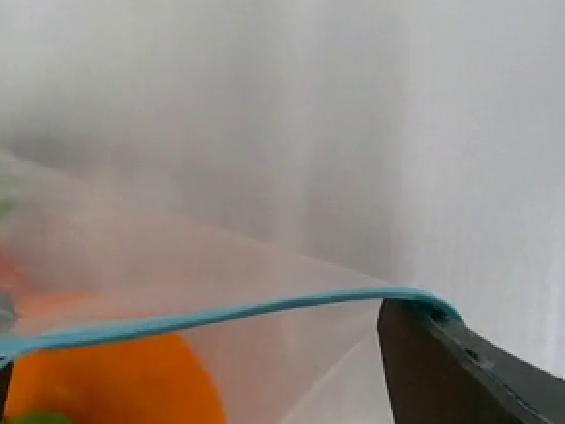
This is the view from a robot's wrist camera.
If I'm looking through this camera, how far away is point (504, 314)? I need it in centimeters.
21.6 cm
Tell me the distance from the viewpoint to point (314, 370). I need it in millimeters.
220 mm
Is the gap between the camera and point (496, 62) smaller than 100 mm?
No
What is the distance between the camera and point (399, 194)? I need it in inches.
8.7 in
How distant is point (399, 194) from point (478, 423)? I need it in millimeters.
124 mm
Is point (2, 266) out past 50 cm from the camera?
No
